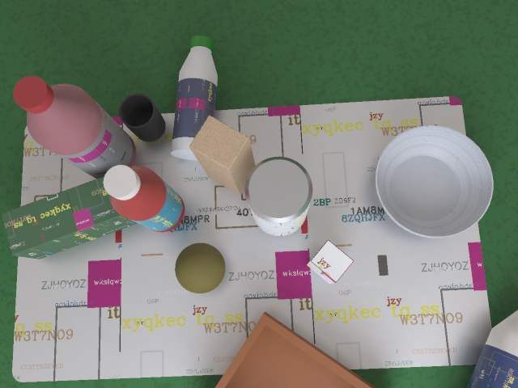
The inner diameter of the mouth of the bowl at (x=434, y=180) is 12.6 cm.
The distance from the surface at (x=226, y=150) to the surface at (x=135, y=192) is 9.4 cm.
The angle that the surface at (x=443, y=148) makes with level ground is 46°.
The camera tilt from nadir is 12°.
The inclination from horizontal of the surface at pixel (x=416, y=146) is 44°.
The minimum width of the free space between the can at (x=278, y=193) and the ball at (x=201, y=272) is 5.3 cm.
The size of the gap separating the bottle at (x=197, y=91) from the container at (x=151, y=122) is 1.6 cm.
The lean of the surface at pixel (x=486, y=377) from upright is 29°.
